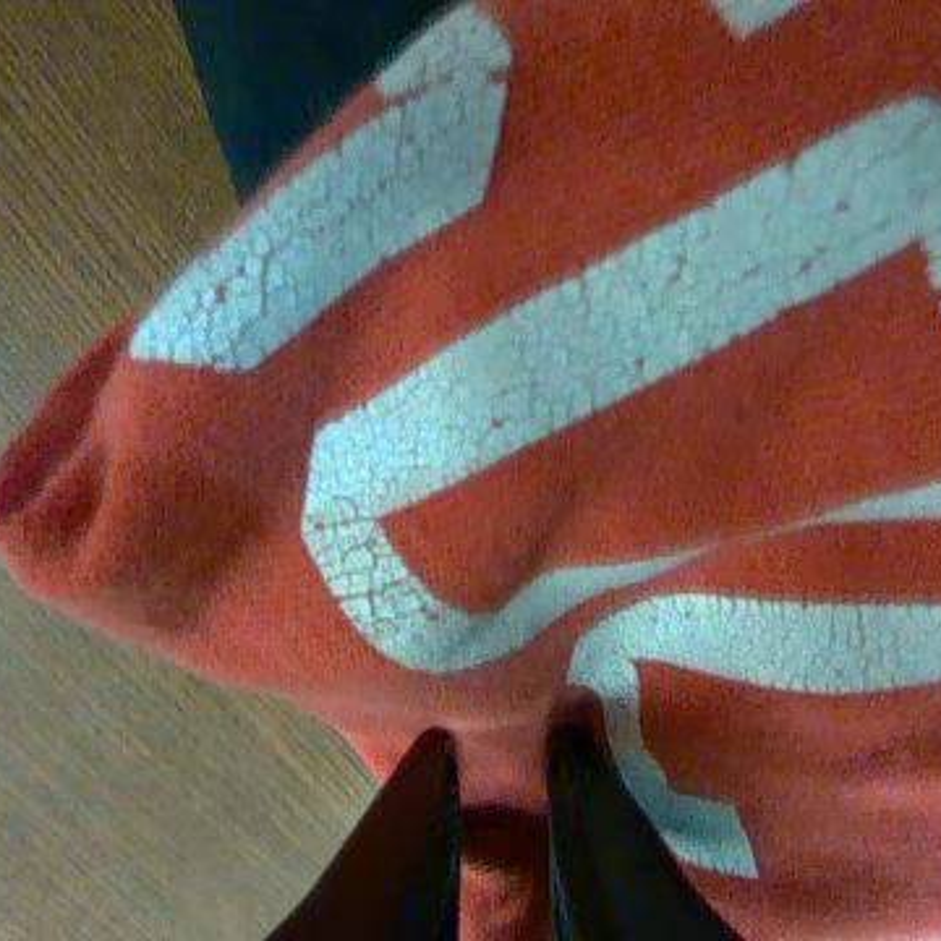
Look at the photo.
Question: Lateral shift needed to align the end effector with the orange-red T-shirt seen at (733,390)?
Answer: Right by 0.7 in.

